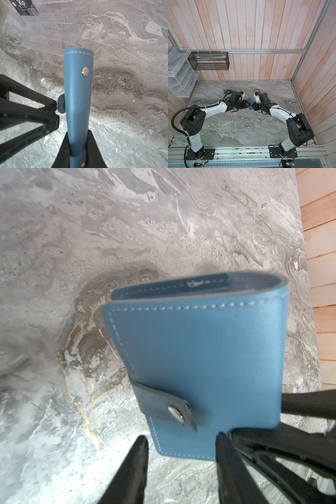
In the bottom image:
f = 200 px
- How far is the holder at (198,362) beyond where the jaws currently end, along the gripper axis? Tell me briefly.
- 0.3 inches along the approach axis.
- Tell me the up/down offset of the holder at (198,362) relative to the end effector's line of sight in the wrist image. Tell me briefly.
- Looks like 1.5 inches up.
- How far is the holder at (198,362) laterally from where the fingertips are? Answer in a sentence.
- That's 0.3 inches right.
